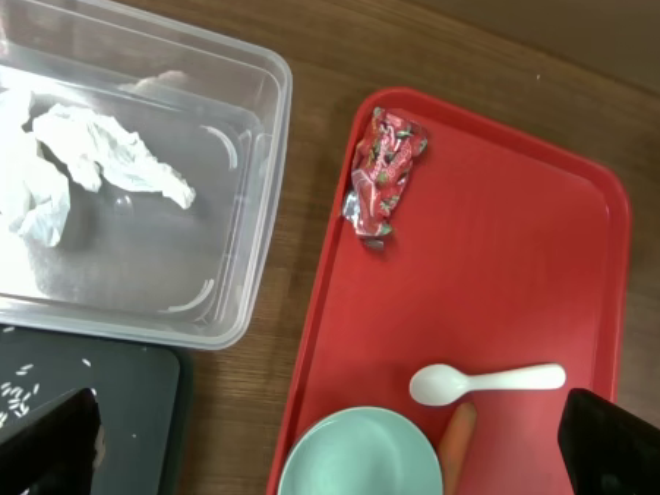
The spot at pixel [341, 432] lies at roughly 0.353 m from the camera.
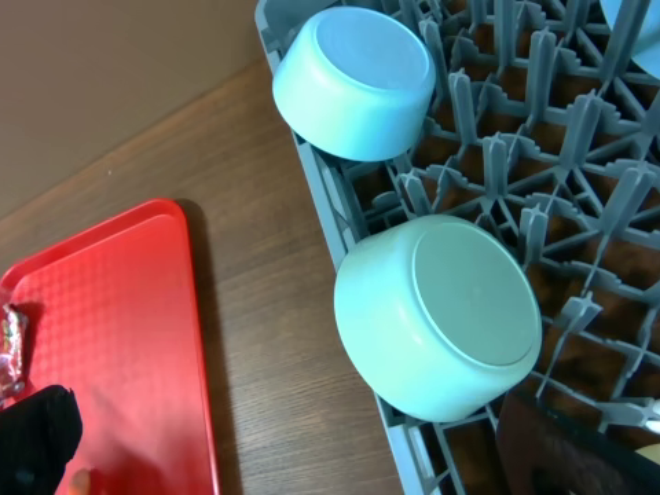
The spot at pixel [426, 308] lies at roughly 0.219 m from the camera.
